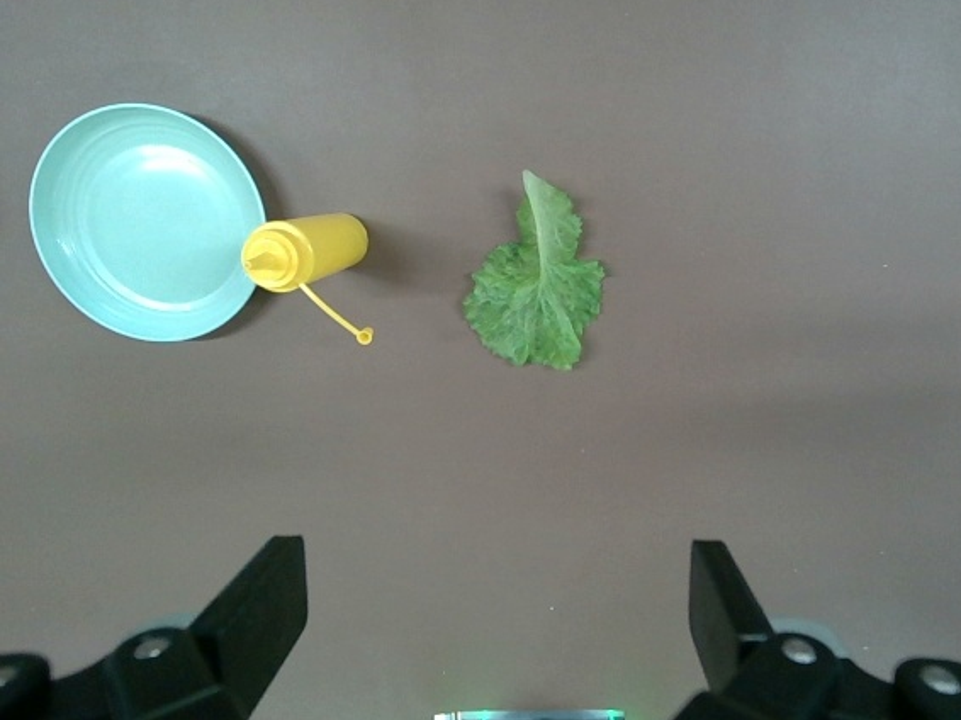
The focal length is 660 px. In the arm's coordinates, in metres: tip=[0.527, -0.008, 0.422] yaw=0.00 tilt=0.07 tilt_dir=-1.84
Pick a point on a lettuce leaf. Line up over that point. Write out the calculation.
Lettuce leaf: at (530, 306)
Going straight down, the gripper lands at: (539, 299)
Offset right in the image ≈ -0.007 m
Offset up in the image ≈ -0.007 m
Image right, in the arm's axes = (cos(yaw), sin(yaw)) = (cos(0.00), sin(0.00)) = (1.000, 0.000)
Image up, in the arm's axes = (-sin(yaw), cos(yaw)) = (0.000, 1.000)
Move = offset right · image right + offset up · image up = -0.007 · (1.000, 0.000) + (-0.007) · (0.000, 1.000) = (-0.007, -0.007) m
Target = tip + move = (0.527, -0.008) + (-0.007, -0.007) = (0.520, -0.015) m
Length of the move = √((-0.007)² + (-0.007)²) = 0.010 m
Lined up to begin with (within 0.02 m)? 0.010 < 0.02, so yes
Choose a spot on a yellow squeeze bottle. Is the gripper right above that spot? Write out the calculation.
Yellow squeeze bottle: at (289, 255)
Going straight down, the gripper lands at: (539, 299)
Offset right in the image ≈ -0.159 m
Offset up in the image ≈ 0.051 m
Image right, in the arm's axes = (cos(yaw), sin(yaw)) = (cos(0.00), sin(0.00)) = (1.000, 0.000)
Image up, in the arm's axes = (-sin(yaw), cos(yaw)) = (0.000, 1.000)
Move = offset right · image right + offset up · image up = -0.159 · (1.000, 0.000) + 0.051 · (0.000, 1.000) = (-0.159, 0.051) m
Target = tip + move = (0.527, -0.008) + (-0.159, 0.051) = (0.368, 0.043) m
Length of the move = √((-0.159)² + 0.051²) = 0.167 m
Lined up (within 0.02 m)? 0.167 ≥ 0.02, so no
